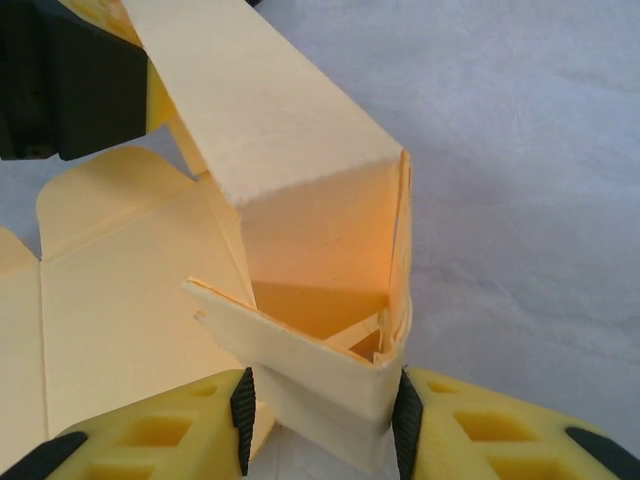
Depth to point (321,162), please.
~3.1 inches
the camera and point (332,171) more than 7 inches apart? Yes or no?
No
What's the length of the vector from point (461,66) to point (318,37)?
~4.5 inches
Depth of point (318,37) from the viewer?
~11.8 inches
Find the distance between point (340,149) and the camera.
~3.2 inches
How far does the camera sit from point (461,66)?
~9.9 inches
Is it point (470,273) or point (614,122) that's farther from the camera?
Point (614,122)
